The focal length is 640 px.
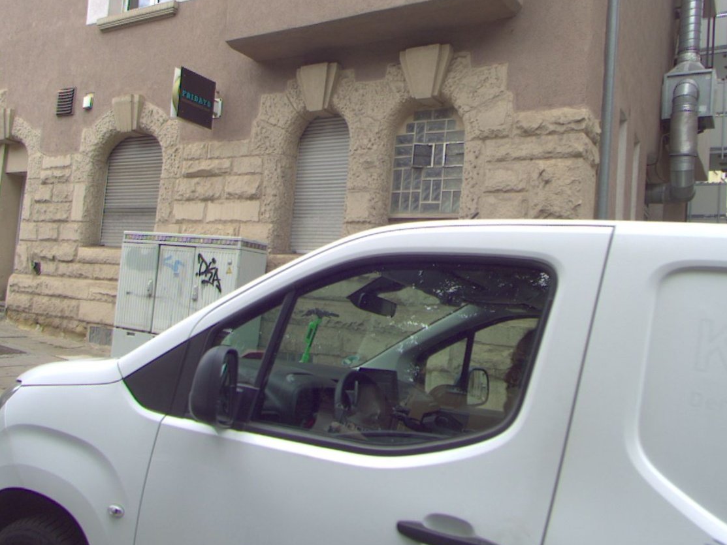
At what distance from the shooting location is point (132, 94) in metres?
9.69

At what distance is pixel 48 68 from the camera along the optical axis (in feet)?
35.7

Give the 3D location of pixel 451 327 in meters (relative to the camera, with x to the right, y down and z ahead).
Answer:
(0.42, 0.26, 3.07)

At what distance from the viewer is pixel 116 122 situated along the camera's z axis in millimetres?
9786

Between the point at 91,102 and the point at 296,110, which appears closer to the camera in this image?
the point at 296,110

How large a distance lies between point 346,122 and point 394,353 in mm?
5126

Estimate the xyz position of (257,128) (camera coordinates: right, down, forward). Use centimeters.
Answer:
(-136, -179, 830)

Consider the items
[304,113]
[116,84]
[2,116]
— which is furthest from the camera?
[2,116]

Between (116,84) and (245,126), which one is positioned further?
(116,84)

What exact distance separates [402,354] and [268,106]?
18.8ft

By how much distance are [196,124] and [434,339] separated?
6298mm

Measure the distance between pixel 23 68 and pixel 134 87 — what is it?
308 centimetres

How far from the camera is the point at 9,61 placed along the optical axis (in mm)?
11582

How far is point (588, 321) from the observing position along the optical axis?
4.78 ft

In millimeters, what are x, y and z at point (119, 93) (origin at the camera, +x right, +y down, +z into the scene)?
(-3723, -2630, 9828)

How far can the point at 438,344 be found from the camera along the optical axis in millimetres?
3187

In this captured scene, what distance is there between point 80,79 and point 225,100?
3.31 metres

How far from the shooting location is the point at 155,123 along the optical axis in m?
9.36

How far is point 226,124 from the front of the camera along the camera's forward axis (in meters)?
8.61

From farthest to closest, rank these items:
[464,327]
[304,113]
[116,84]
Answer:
[116,84]
[304,113]
[464,327]

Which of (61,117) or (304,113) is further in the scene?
(61,117)

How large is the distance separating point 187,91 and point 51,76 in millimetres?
3882

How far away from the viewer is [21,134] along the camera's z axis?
439 inches
